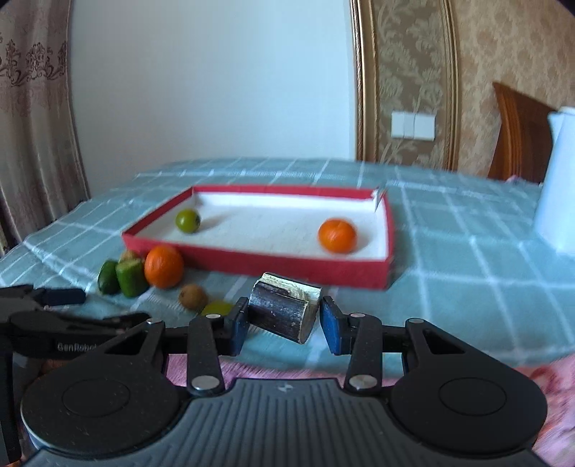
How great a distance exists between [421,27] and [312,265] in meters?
0.98

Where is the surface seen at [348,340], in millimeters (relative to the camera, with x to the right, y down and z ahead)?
(23, 37, 92)

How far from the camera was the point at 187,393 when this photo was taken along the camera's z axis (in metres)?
0.05

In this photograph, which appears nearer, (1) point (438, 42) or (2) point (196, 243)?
(2) point (196, 243)

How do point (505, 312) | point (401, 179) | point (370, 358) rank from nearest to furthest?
point (370, 358) < point (505, 312) < point (401, 179)

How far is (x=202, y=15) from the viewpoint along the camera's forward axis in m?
0.71

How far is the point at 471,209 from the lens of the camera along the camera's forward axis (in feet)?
1.30

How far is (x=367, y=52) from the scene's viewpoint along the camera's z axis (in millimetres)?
695

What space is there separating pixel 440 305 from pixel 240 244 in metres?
0.23

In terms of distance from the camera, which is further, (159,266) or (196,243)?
(196,243)

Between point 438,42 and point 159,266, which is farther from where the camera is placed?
point 438,42

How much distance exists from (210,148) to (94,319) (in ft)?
3.05

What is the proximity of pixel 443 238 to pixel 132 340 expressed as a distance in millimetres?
359

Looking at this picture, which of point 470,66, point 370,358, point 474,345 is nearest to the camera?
point 370,358

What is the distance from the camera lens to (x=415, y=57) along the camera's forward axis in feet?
2.27

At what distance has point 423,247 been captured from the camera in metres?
0.30

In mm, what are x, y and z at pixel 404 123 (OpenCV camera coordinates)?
(416, -405, 808)

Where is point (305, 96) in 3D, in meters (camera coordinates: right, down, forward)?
(0.073, -0.514, 0.865)

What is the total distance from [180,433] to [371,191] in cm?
38.7

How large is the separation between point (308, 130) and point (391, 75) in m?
0.37

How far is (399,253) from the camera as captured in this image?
29.3cm

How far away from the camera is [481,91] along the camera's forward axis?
751mm

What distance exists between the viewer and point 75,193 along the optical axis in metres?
0.98
